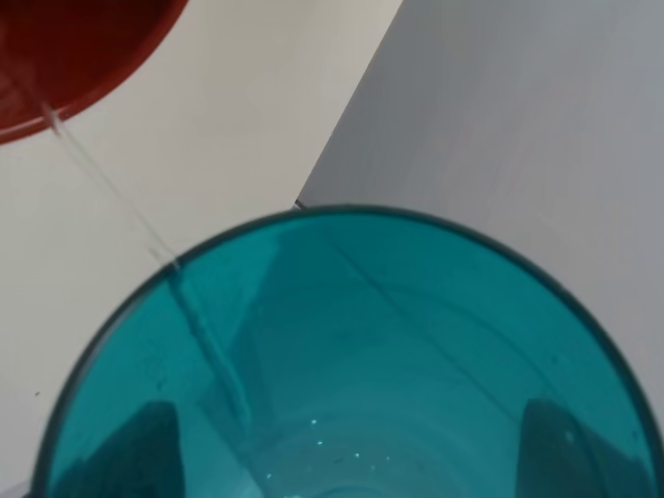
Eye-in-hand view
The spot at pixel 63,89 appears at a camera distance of 13 cm.
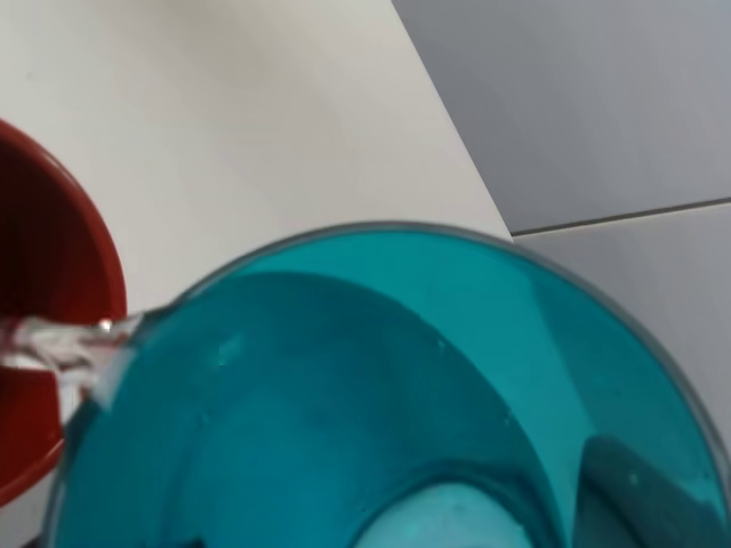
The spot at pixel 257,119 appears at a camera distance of 31 cm.
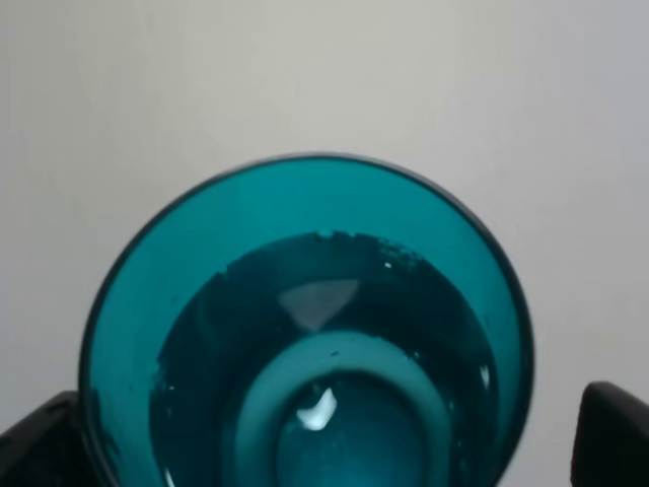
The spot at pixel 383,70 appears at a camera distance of 24 cm.
